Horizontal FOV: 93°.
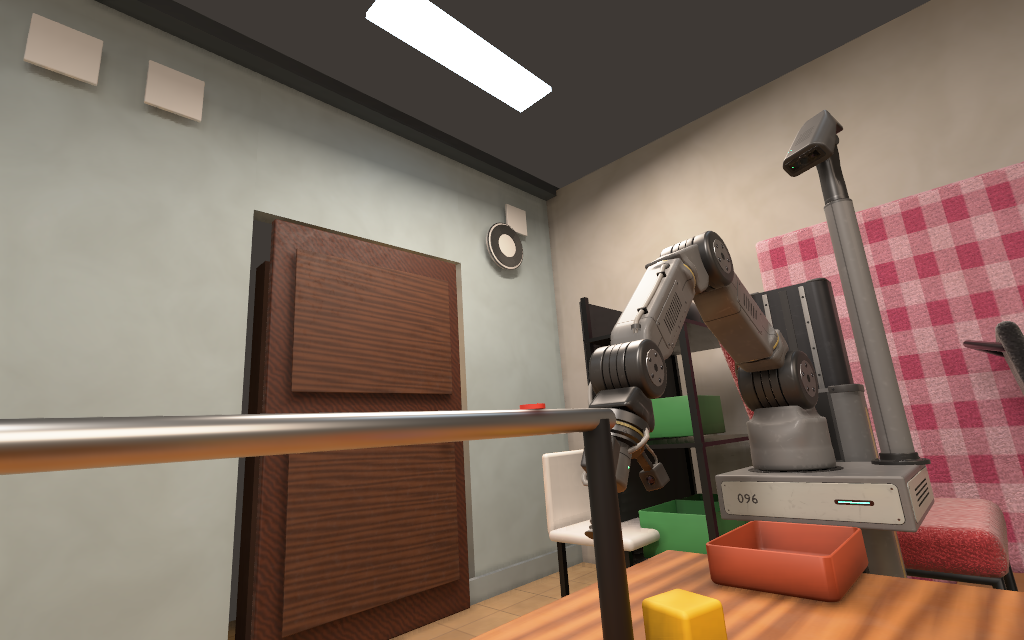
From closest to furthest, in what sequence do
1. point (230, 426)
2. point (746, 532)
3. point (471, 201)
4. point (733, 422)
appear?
point (230, 426) → point (746, 532) → point (733, 422) → point (471, 201)

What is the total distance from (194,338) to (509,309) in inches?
81.04

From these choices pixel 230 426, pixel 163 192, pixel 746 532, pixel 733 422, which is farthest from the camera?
pixel 733 422

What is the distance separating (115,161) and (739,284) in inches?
98.79

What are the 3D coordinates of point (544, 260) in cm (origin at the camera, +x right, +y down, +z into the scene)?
(27.5, -50.4, 409.6)

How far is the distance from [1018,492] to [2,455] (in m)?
2.948

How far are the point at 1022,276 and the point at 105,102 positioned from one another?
3981 millimetres

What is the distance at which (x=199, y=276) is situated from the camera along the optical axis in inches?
87.11

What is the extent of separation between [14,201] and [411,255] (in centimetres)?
172.7

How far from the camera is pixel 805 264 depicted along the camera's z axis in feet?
8.572

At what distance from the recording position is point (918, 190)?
2.460m

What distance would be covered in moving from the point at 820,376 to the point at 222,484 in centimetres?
228.0

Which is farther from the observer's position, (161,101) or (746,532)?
(161,101)

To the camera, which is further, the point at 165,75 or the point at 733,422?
the point at 733,422

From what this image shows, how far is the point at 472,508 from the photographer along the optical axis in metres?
3.024

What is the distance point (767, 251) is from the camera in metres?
2.758

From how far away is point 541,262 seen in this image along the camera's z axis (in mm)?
4061

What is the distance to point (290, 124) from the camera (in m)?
2.695

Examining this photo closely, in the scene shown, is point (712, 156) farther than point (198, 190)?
Yes

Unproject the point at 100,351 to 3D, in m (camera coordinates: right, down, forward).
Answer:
(-1.624, 0.124, 1.908)

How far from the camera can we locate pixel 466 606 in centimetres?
276.4

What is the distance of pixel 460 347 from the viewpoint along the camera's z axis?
3.290 metres

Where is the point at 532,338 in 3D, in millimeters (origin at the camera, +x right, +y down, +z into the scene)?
(160, 144, 3774)
